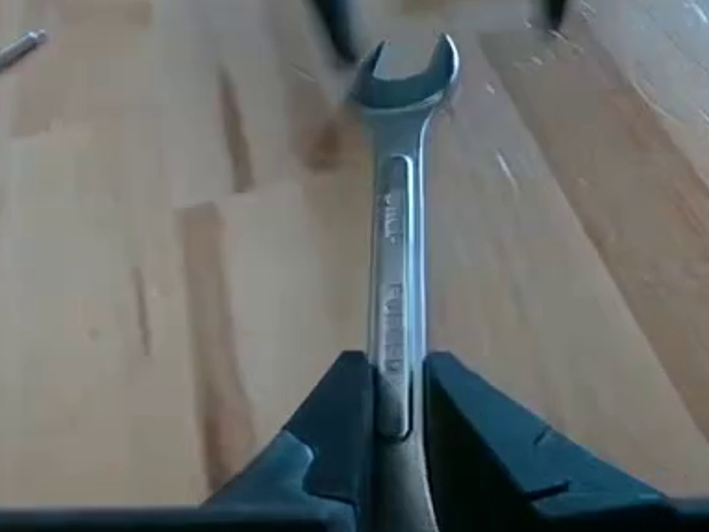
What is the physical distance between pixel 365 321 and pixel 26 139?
9.2 cm

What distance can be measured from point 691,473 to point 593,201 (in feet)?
0.166

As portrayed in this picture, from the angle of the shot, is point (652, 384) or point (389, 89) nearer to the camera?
point (652, 384)

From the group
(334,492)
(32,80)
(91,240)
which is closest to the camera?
(334,492)

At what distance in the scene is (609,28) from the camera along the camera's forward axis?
0.453 feet

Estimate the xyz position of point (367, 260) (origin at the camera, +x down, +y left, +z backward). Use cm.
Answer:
(-0.1, -0.2, -11.3)

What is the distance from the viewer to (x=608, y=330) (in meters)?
0.103

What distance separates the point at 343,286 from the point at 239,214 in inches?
1.08

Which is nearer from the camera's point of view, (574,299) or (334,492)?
(334,492)

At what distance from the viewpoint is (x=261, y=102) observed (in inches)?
5.34

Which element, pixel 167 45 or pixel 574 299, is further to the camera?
pixel 167 45

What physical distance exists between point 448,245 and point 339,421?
48 millimetres

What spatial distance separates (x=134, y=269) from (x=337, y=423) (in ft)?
0.200

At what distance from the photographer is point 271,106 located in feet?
0.442

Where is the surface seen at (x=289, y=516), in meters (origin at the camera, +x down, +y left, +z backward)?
(0.015, 0.004, -0.035)

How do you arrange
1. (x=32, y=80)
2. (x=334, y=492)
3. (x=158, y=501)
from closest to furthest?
1. (x=334, y=492)
2. (x=158, y=501)
3. (x=32, y=80)

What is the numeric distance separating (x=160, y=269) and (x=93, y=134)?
0.042 metres

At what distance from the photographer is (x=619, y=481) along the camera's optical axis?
2.43 inches

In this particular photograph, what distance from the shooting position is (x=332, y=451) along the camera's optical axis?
0.225 ft

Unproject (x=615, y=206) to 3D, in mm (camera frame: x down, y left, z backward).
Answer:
(-11, -50, -115)

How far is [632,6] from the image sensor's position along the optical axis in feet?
0.463

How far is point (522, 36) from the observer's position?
139 millimetres

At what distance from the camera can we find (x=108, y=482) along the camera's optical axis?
9.7cm
